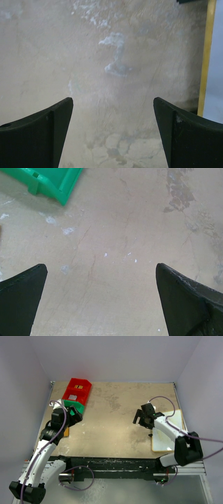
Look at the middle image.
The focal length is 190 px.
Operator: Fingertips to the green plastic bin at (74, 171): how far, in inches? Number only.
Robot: 8.7
